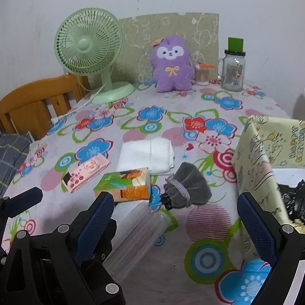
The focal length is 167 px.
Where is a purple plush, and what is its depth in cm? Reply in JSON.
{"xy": [172, 64], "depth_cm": 49.0}
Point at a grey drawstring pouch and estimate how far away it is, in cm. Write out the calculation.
Pixel: (188, 186)
Opposite edges: (163, 188), (206, 181)
Apparent size = √((206 - 163)² + (188 - 181)²) = 44 px
Actual size ≈ 5.2 cm
Distance from the camera = focal length · actual size / apparent size = 167 · 5.2 / 44 = 19.7 cm
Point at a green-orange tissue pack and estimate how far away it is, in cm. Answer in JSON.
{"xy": [123, 185], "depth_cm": 19.6}
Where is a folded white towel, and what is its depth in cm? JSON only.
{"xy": [146, 153], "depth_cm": 26.5}
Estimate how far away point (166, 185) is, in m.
0.20
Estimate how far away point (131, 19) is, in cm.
47.8
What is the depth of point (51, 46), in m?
0.49
